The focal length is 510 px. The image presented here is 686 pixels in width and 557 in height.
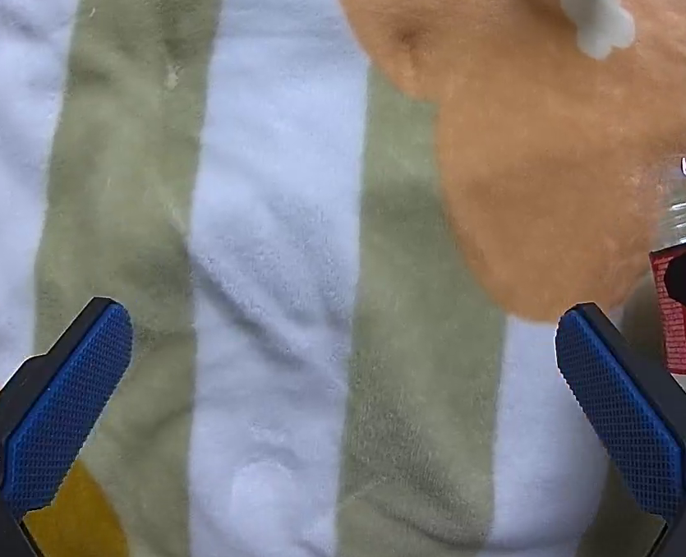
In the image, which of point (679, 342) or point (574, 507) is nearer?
point (679, 342)

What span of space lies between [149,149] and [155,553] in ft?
0.61

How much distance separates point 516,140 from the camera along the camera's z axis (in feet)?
0.69

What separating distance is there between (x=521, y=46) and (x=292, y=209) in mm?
131

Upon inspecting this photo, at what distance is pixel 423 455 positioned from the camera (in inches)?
8.37

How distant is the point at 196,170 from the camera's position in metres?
0.19

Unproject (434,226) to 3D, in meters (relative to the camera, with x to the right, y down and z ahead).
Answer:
(0.038, -0.021, 0.206)

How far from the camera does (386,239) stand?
20.3 cm

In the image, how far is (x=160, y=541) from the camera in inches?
8.04

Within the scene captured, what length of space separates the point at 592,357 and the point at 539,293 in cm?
12.5

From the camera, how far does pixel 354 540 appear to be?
214 mm

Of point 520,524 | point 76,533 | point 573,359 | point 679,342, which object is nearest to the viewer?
point 573,359

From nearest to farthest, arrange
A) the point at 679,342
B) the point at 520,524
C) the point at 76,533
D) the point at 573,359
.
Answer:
the point at 573,359
the point at 679,342
the point at 76,533
the point at 520,524

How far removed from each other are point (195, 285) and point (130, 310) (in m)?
0.03

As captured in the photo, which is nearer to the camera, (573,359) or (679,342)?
(573,359)

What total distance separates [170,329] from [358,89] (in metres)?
0.13

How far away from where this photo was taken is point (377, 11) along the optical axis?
0.20 m

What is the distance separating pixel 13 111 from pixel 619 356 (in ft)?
0.79

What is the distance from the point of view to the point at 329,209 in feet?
0.65

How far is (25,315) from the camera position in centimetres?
18.9

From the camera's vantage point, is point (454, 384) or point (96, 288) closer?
point (96, 288)

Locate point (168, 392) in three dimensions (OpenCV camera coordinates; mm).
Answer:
(-73, 51, 202)

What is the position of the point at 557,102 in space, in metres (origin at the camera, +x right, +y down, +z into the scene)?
(0.101, -0.078, 0.211)
